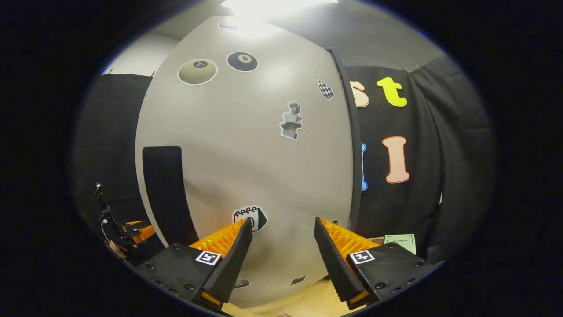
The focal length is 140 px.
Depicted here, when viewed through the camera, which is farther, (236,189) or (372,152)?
(372,152)

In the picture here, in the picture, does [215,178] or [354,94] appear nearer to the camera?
[215,178]

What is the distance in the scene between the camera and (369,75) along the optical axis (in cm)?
67.3

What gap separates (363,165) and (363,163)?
1.1 cm

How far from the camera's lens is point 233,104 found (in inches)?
5.13

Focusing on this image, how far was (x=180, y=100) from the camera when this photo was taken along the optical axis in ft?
0.310

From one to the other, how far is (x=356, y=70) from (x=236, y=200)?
117.1 centimetres

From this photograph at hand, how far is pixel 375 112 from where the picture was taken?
0.666 meters

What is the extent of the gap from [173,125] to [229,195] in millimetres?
94

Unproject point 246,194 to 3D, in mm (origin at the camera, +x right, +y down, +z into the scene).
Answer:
(-37, 40, 138)

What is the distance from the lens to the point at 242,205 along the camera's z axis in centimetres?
13.4

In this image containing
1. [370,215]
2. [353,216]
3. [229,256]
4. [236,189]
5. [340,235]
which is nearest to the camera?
[229,256]

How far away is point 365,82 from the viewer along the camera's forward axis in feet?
2.256

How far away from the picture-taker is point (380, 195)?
623 millimetres

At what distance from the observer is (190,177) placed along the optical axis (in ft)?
0.341

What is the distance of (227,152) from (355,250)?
0.477 feet

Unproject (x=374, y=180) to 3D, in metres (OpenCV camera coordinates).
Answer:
(0.514, 0.121, 0.651)

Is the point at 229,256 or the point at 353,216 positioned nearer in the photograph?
the point at 229,256

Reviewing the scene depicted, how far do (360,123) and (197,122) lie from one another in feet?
2.741

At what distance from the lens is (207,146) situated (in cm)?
11.5

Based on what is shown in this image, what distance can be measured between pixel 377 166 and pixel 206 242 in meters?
0.825

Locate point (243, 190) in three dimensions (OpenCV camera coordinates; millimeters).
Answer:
(-40, 34, 136)

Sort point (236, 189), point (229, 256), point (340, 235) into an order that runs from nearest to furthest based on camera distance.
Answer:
point (229, 256) → point (340, 235) → point (236, 189)
